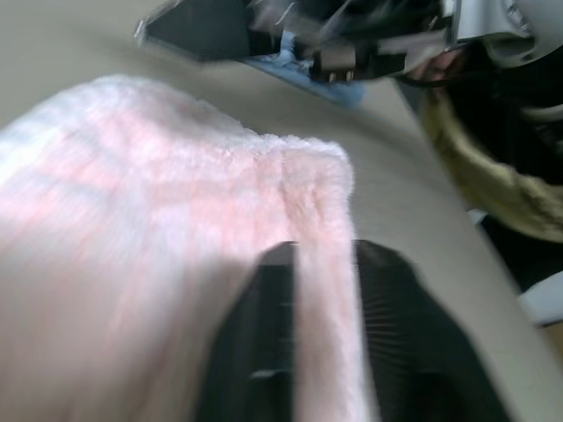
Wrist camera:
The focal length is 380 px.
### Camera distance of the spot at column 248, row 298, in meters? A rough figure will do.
0.07 meters

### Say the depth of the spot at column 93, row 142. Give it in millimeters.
137 millimeters

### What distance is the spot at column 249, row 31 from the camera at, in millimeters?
178 millimeters

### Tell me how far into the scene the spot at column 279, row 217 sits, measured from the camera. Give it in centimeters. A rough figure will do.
14 centimeters

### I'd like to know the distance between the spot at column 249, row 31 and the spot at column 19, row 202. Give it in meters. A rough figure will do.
0.12 meters

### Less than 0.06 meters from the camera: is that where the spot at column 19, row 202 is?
nope

